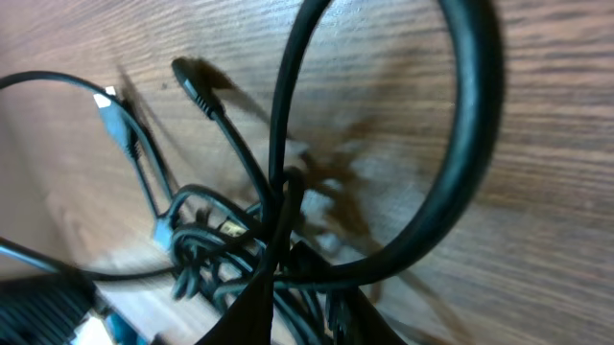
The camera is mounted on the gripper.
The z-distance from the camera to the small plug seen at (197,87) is 14.2 cm.
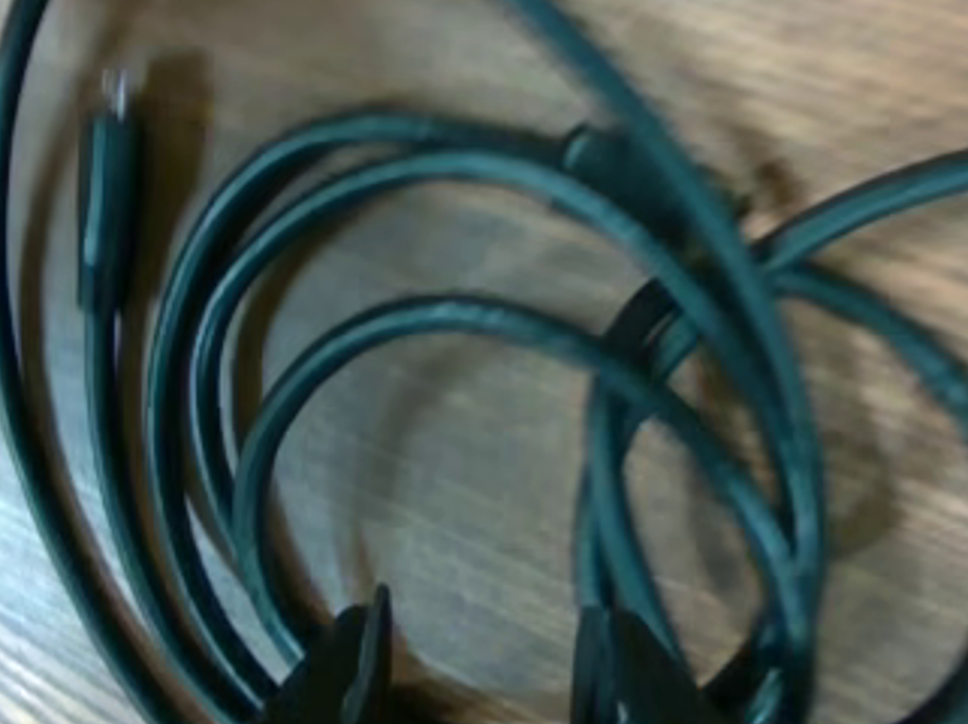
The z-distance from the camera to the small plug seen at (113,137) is 17.8 cm.
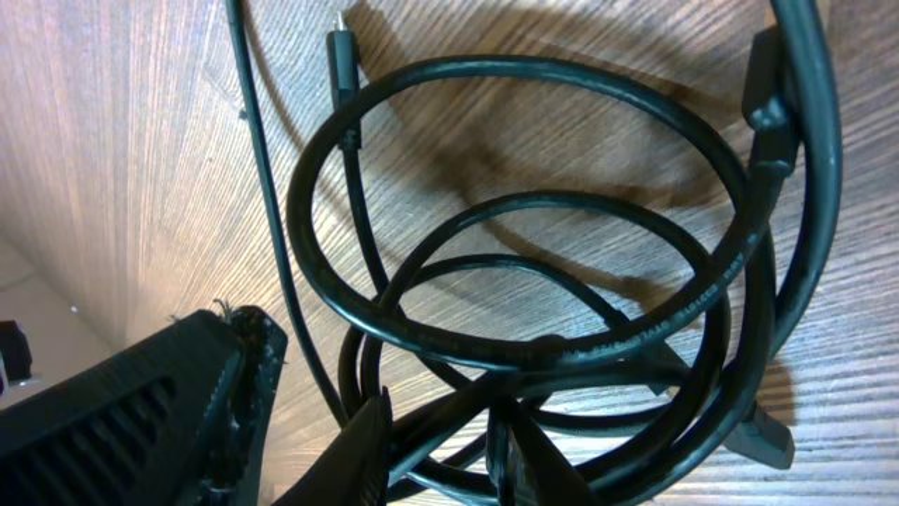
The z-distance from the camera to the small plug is 15.1 cm.
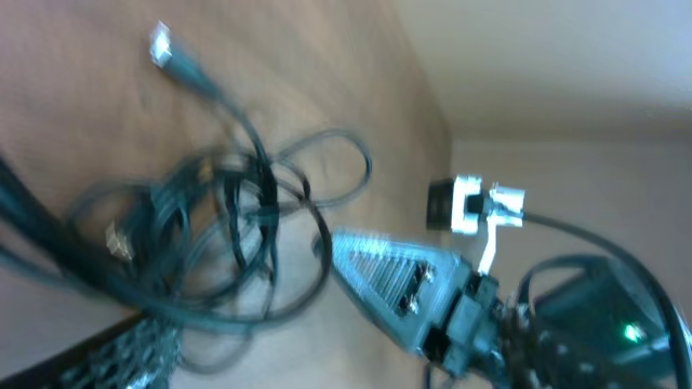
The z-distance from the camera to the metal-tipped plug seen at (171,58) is 21.1 cm.
